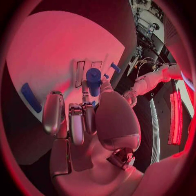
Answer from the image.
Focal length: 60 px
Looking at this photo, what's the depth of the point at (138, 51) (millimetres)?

Estimated at 836 millimetres.

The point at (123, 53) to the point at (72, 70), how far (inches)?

It's about 12.5 inches.

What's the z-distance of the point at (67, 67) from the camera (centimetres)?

Roughly 9.4 centimetres.

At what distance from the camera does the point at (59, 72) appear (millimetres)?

Close to 86 millimetres.

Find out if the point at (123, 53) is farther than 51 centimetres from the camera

no

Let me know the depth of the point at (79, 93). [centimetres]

I'd say 17.9 centimetres.

